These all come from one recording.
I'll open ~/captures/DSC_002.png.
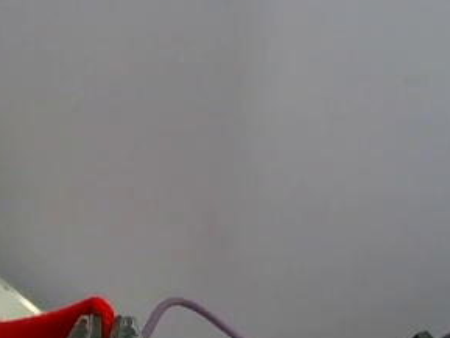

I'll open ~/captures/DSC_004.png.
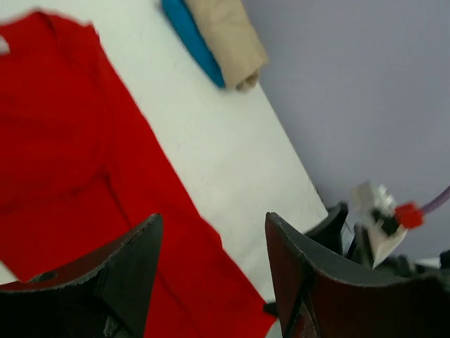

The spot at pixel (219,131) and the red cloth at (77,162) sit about thirty centimetres from each other.
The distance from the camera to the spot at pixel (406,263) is thirty centimetres.
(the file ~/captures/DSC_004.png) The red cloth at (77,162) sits thirty-four centimetres from the camera.
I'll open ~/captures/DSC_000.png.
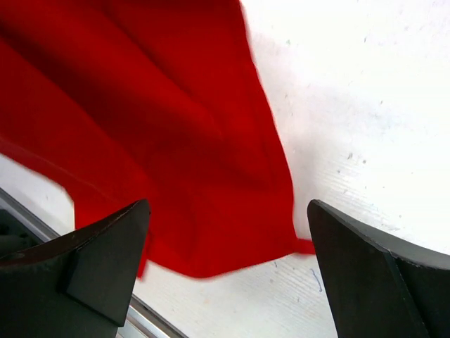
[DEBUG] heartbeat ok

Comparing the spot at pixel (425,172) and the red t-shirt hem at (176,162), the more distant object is the red t-shirt hem at (176,162).
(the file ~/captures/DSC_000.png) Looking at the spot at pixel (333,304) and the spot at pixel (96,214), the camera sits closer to the spot at pixel (333,304).
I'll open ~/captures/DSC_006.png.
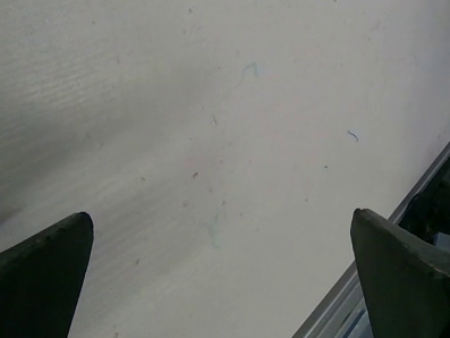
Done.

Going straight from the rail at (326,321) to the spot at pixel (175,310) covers twenty-one centimetres.
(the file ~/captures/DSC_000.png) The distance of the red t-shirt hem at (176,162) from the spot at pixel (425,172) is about twenty-six centimetres.
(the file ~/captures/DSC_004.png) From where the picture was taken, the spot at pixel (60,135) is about thirty-four centimetres away.
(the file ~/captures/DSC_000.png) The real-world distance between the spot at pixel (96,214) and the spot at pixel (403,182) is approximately thirty-six centimetres.
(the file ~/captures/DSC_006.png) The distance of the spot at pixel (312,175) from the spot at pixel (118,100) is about eighteen centimetres.
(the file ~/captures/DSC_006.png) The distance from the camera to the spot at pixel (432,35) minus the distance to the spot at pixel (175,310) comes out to twenty-one centimetres.
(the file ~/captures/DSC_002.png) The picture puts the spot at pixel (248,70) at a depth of eighty-three centimetres.
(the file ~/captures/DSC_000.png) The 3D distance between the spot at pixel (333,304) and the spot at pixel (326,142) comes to twenty-one centimetres.
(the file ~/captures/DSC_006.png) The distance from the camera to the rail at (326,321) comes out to forty centimetres.
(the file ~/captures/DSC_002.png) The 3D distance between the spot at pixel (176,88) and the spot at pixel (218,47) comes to eight centimetres.
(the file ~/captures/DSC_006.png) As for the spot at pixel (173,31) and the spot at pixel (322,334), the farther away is the spot at pixel (322,334).
